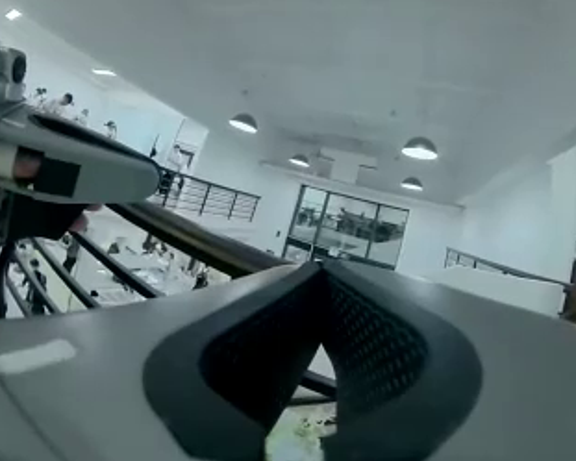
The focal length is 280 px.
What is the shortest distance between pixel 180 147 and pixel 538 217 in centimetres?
620.8

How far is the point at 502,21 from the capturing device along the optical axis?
5.685ft

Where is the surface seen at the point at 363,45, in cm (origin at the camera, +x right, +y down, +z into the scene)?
(91.0, -221.8, 279.5)

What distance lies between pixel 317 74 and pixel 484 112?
2.640m

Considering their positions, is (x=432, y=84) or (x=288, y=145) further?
(x=288, y=145)

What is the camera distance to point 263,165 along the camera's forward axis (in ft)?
20.740

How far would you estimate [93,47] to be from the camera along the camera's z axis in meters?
3.431

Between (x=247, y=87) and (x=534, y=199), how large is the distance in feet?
15.608

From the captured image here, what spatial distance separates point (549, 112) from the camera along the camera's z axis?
168.9 cm

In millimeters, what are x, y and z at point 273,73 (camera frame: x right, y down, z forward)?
(-298, -2450, 3959)

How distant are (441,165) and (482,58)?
2.725 m

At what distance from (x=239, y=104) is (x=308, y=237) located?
320.1cm

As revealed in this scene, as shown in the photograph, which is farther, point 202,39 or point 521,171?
point 202,39

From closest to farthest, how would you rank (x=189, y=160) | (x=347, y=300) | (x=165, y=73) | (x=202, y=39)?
(x=347, y=300) < (x=202, y=39) < (x=165, y=73) < (x=189, y=160)

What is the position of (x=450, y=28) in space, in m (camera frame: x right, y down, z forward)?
(1.738, -2.033, 2.095)

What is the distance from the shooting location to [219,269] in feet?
2.258

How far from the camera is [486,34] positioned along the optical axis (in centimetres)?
197.4

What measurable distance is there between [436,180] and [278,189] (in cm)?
344.3

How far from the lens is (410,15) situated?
213.1 centimetres

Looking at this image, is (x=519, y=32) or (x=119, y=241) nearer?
(x=519, y=32)

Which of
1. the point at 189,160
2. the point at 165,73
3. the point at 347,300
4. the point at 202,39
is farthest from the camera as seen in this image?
the point at 189,160

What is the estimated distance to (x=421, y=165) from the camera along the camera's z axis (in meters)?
5.165

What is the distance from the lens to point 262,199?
6.366 meters
